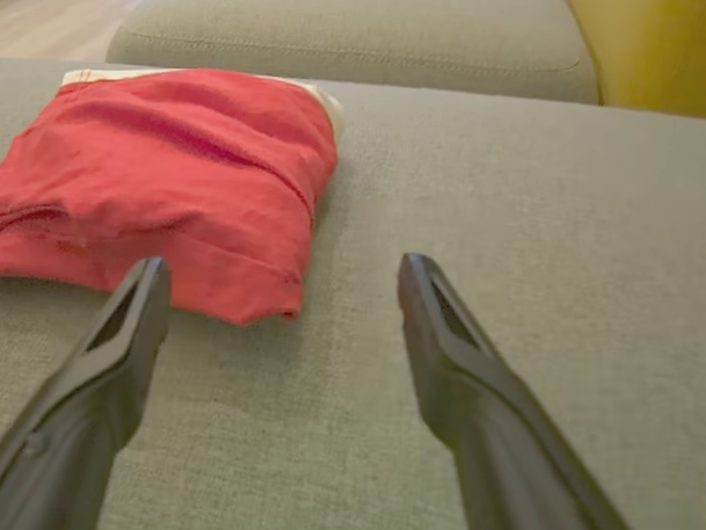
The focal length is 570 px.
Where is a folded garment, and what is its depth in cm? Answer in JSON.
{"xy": [162, 182], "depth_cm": 21.8}
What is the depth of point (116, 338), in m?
0.090
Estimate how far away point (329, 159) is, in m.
0.281
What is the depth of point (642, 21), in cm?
54.8
